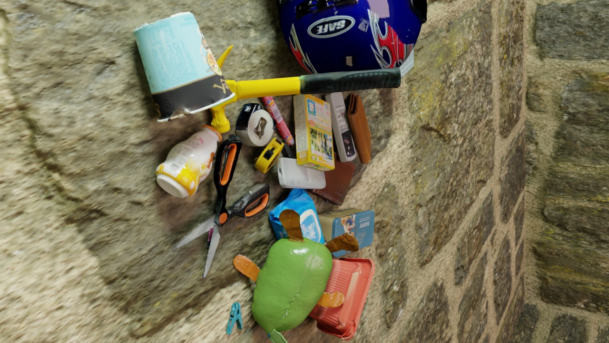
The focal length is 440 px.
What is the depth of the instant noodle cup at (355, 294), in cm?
89.7
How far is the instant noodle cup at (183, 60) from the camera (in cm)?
57.6
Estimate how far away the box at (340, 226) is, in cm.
98.5
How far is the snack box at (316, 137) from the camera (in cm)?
84.7
